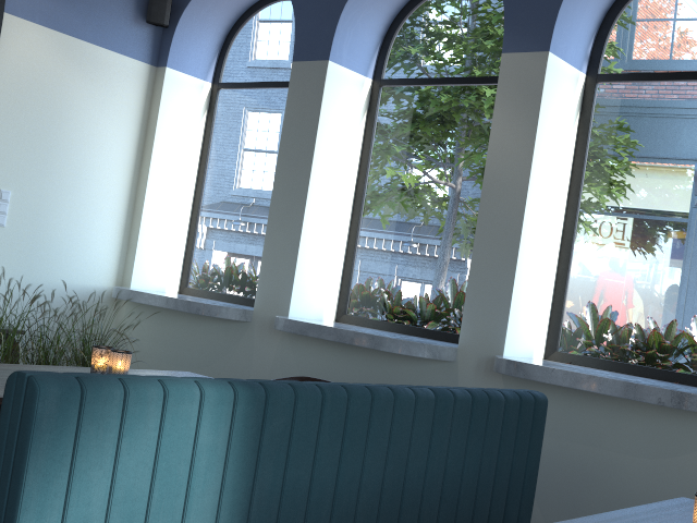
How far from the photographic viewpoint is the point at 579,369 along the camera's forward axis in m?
4.93

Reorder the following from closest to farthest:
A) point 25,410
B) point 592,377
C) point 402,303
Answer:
point 25,410
point 592,377
point 402,303

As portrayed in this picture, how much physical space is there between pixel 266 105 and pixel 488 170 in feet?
7.98

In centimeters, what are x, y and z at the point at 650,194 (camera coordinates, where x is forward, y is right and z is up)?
(533, 167, 37)

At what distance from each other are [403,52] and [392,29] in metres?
0.19

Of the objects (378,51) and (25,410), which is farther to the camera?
(378,51)

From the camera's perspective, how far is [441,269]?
20.1 ft

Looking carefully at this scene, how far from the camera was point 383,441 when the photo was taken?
9.20ft

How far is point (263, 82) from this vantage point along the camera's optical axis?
7.31 metres

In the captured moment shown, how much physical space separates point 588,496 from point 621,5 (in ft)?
9.10

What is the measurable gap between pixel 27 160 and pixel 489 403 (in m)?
4.42

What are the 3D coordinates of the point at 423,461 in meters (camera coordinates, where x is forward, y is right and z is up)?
(2.97, 0.23, -0.62)

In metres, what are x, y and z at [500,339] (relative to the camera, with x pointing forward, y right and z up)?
(5.24, 0.83, -0.42)

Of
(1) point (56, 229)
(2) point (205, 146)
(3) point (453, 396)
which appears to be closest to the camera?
(3) point (453, 396)

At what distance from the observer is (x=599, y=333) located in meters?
5.41

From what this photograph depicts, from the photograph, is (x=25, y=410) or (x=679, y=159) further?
(x=679, y=159)

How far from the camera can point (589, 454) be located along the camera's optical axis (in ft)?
15.9

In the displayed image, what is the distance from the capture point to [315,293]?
640 cm

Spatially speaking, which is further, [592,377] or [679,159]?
[679,159]

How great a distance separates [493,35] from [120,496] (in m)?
4.68

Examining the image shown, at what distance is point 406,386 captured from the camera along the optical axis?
298 cm

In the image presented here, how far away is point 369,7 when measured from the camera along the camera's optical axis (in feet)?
21.0

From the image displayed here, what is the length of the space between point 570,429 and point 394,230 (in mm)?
1994
